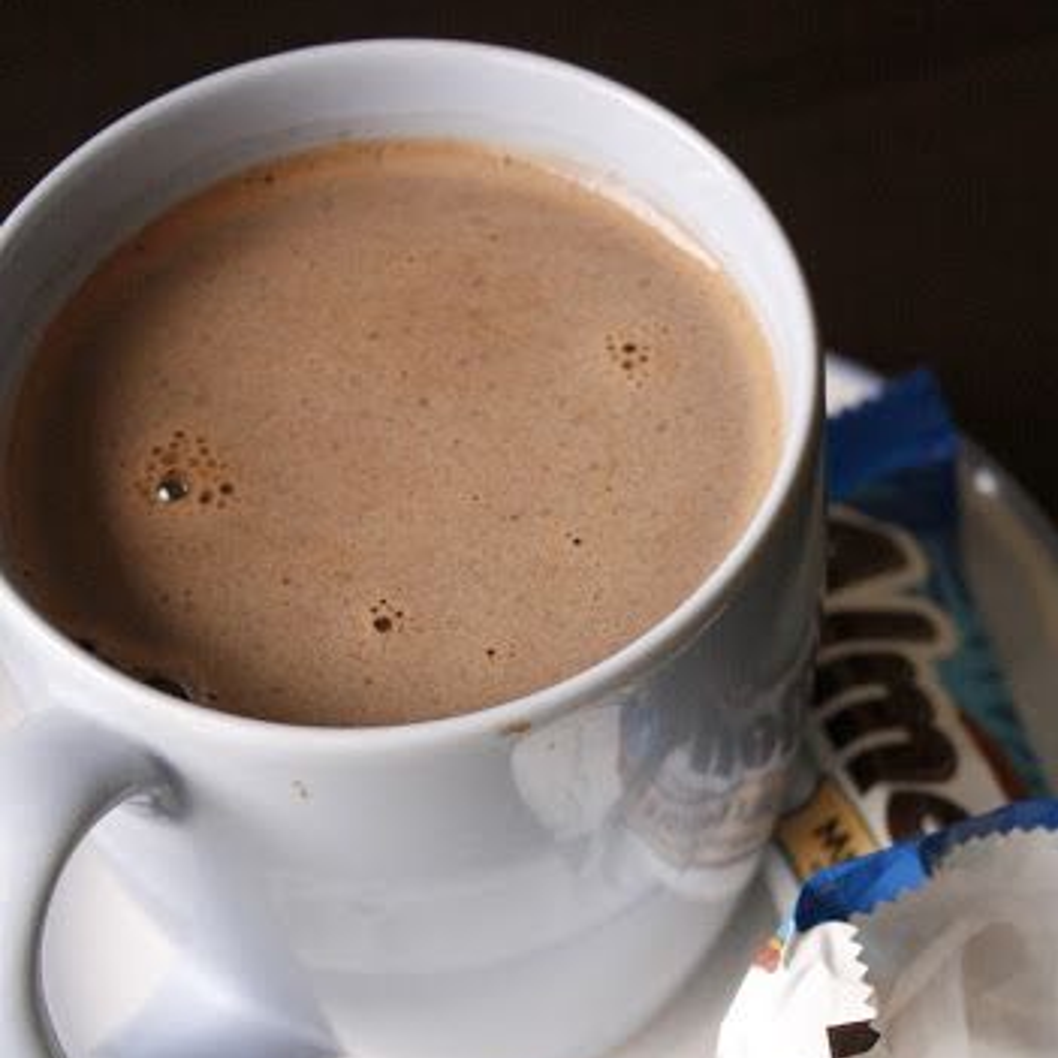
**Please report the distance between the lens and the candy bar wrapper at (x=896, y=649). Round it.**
0.42 m.

